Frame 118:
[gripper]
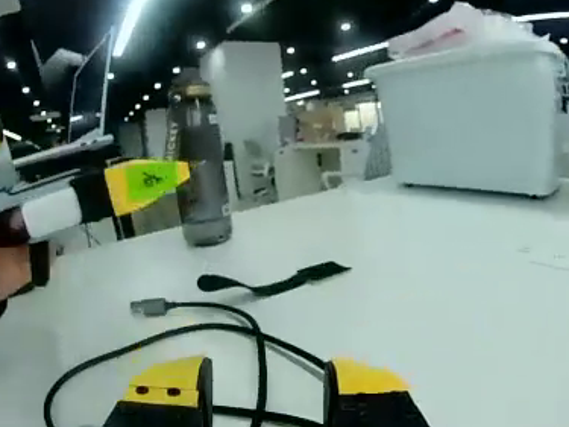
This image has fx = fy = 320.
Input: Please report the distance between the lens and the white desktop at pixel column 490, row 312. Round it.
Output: 19 centimetres
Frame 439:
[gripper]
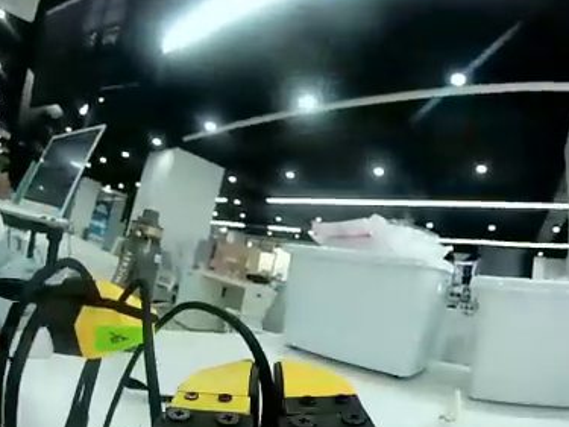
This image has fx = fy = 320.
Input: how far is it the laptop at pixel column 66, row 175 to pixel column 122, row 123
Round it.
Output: 493 centimetres
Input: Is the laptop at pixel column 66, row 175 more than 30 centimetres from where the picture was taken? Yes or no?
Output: yes
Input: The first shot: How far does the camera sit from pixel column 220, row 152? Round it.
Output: 43 centimetres
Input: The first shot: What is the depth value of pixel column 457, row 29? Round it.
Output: 46 centimetres
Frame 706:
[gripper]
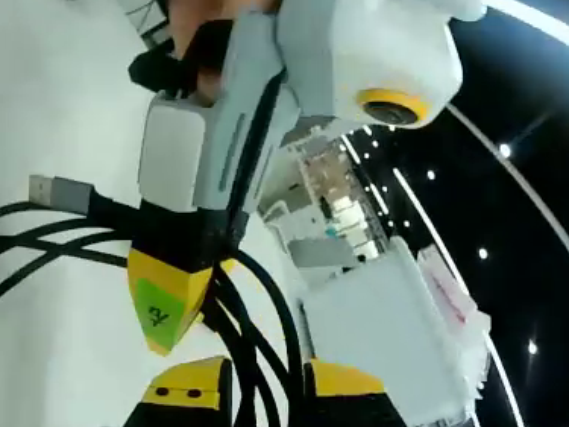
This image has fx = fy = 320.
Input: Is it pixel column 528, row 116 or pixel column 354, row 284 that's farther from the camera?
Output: pixel column 528, row 116
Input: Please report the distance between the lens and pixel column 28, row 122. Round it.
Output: 15 centimetres
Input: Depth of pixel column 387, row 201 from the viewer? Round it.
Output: 531 centimetres
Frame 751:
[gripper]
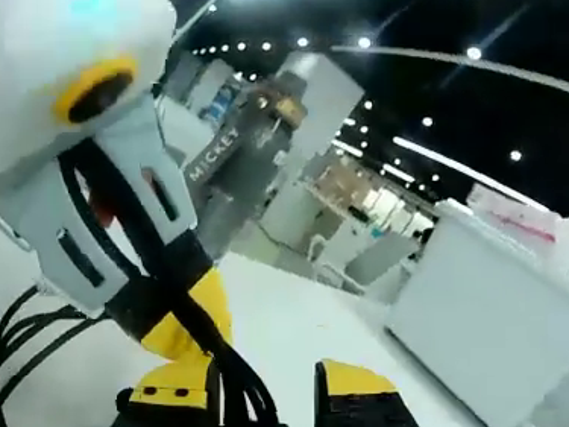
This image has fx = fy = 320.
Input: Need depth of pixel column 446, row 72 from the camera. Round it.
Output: 327 centimetres
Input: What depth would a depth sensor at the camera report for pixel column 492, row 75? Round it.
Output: 268 centimetres
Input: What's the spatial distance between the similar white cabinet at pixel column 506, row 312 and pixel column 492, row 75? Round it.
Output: 335 centimetres
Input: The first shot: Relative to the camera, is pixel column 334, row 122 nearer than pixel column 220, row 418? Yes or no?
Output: no
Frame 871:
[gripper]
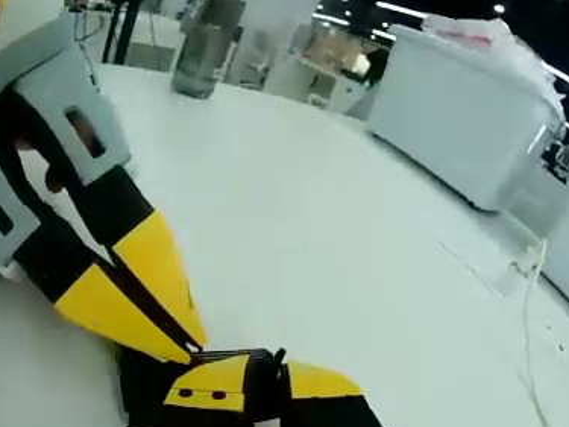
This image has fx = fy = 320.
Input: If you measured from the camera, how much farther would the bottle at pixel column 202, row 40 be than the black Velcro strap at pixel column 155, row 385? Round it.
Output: 31 centimetres
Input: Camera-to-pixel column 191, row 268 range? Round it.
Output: 17 centimetres
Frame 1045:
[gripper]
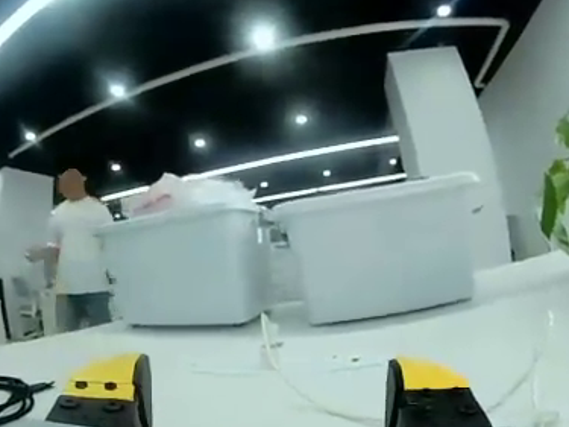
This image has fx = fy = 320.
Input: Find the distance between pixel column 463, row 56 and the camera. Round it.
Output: 303 centimetres
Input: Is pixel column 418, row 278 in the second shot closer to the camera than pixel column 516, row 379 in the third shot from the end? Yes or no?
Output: no
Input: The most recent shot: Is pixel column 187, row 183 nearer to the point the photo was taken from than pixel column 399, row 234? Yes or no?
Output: no
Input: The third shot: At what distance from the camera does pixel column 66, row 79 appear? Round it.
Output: 20 centimetres
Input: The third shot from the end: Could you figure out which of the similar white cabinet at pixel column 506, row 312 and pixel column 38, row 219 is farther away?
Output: the similar white cabinet at pixel column 506, row 312
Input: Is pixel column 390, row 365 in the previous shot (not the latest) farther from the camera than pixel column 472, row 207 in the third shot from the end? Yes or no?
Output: no
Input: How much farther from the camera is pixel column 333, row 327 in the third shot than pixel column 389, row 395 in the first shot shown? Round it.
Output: 59 centimetres
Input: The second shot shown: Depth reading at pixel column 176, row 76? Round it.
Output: 349 centimetres
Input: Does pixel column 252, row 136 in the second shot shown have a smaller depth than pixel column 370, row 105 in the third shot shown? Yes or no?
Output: no
